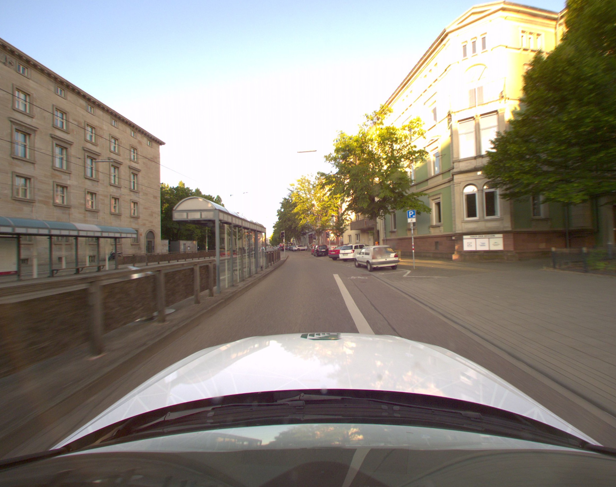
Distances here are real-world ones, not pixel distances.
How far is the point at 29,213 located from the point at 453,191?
3831 centimetres

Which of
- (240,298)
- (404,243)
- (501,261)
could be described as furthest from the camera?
(404,243)

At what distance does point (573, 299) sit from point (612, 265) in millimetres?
5870

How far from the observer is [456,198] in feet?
50.6

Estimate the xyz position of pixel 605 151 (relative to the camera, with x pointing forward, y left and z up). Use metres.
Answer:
(7.45, -9.60, 2.91)

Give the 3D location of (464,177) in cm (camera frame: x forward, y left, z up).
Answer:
(1514, -1002, 415)

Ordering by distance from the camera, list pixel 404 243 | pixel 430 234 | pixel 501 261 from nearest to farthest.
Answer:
pixel 501 261 → pixel 430 234 → pixel 404 243

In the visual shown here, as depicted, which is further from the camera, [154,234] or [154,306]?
[154,234]

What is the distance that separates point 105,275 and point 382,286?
7600 millimetres

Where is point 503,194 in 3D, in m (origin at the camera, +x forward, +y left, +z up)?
(11.83, -9.80, 2.43)

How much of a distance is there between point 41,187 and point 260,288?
3127 centimetres

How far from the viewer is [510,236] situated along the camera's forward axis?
13782mm

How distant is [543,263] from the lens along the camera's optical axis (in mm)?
11746

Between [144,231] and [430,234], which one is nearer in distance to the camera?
[430,234]

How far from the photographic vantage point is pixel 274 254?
63.3ft

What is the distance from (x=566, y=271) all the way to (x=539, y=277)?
200cm

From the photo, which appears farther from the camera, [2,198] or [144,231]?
[144,231]

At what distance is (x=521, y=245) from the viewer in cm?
1496

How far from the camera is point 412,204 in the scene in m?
17.9

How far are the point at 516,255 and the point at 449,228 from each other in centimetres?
452

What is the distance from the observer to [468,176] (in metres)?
15.0

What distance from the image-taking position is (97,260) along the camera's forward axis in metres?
32.0

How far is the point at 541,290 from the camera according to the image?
6.50 meters
